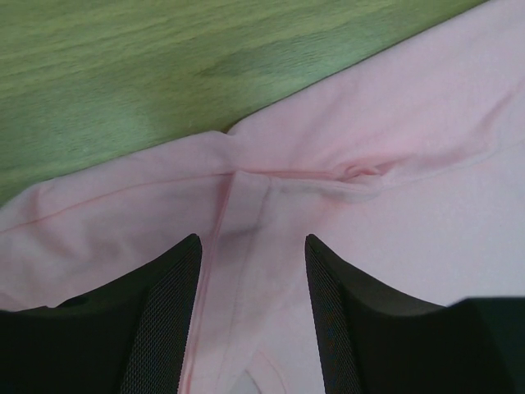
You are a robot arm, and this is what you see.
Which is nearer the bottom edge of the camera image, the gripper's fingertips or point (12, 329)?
point (12, 329)
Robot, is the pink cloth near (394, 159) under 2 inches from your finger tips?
no
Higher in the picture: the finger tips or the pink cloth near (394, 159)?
the pink cloth near (394, 159)
